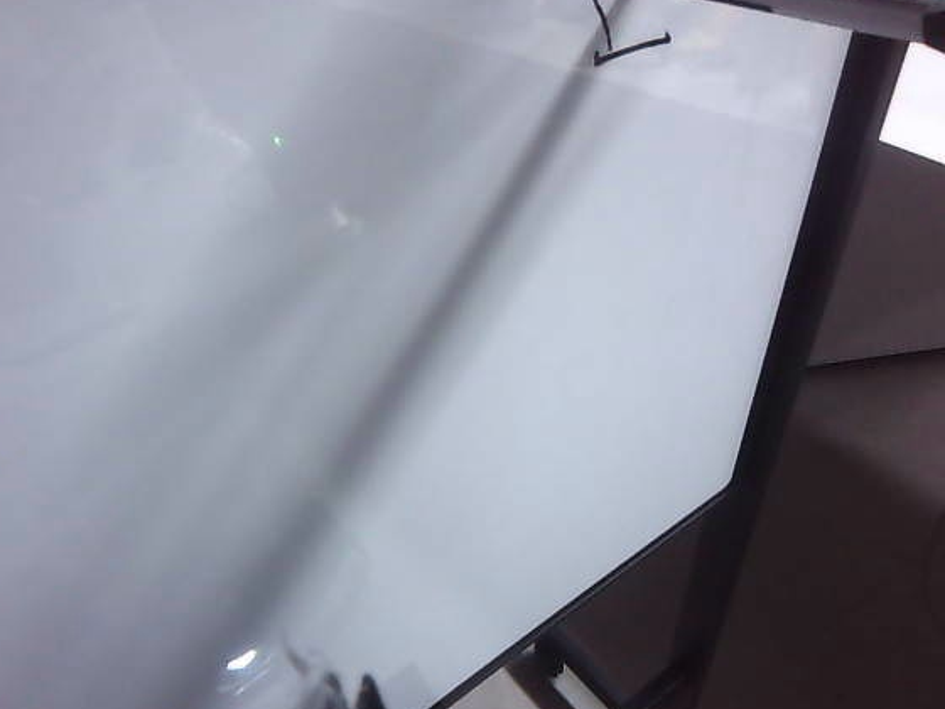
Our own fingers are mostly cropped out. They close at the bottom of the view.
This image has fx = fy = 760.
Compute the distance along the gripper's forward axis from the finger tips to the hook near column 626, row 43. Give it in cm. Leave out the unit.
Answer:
28.3
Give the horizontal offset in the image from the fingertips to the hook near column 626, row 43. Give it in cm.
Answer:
right by 9.2
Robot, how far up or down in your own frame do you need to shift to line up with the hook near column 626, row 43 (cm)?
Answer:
up by 5.4
